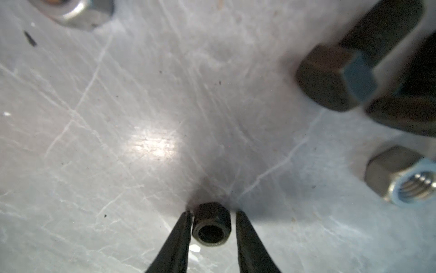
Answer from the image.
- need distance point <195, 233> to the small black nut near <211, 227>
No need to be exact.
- About 1 centimetre apart.
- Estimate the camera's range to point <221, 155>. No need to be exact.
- It's 8 centimetres away.
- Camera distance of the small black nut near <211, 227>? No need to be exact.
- It's 9 centimetres away.
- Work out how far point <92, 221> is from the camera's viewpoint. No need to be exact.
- Approximately 10 centimetres.
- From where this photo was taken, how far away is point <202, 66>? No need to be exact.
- Roughly 6 centimetres from the viewpoint.
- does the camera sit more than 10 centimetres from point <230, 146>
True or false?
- false
